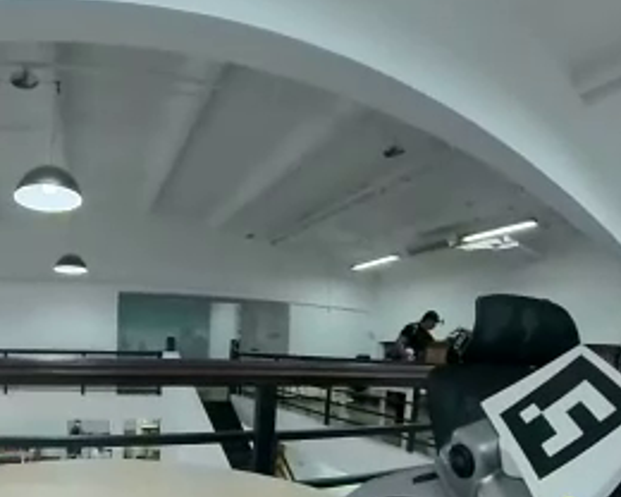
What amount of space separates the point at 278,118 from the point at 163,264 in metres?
3.76

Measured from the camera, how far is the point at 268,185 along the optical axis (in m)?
5.56

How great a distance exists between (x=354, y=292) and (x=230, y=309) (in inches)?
124.63

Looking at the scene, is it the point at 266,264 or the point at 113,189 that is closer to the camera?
the point at 113,189

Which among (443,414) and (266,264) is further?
(266,264)

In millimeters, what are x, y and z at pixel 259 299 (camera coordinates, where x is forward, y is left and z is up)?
(7904, 1062, -1075)

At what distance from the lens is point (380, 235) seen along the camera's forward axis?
7.85 m

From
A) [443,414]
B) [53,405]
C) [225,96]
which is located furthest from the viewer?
[53,405]

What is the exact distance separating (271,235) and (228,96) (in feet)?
12.88

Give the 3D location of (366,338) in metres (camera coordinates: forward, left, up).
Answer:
(9.222, -1.435, -2.111)

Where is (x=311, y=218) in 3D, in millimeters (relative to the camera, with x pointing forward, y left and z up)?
(6894, -24, 523)

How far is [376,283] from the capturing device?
9.49m

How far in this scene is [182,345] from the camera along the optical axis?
267.88 inches

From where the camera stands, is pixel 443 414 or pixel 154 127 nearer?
pixel 443 414

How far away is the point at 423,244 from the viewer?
738.1cm

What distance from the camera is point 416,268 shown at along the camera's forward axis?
858.4 cm

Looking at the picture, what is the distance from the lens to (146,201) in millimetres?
5882

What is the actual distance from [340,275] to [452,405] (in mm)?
8184

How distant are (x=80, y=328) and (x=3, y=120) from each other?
4049 mm

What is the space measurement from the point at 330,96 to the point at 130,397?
595.5 centimetres

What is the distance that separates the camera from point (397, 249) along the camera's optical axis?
798.7 centimetres

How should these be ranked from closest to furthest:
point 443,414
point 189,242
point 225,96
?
point 443,414, point 225,96, point 189,242

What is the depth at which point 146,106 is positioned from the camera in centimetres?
389.1
